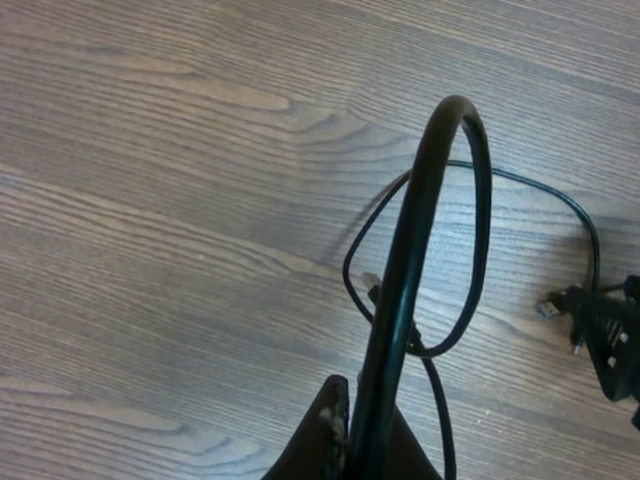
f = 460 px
What's the z-distance of the point at (166, 10) from the camera? Round it. Approx. 39 centimeters.
From where this photo was taken, how far away is the point at (517, 171)? Round it. Approx. 37 centimeters.
How far does the point at (86, 207) lie from the point of view of this shot? Round it. Approx. 39 centimeters.
Work out how far the point at (301, 340) is from the camera's viewpoint. Round it. Approx. 38 centimeters.
Along the viewing direction, how far away is the point at (397, 117)? Round it. Approx. 38 centimeters.
Depth estimate for the point at (560, 427), please. Round it. Approx. 37 centimeters.
Could you tell me how far apart the point at (166, 10) and the point at (517, 171) really are? Round it. Approx. 32 centimeters.
Compute the norm of the vector from the point at (301, 340) to the point at (397, 117). Round it. Approx. 20 centimeters.
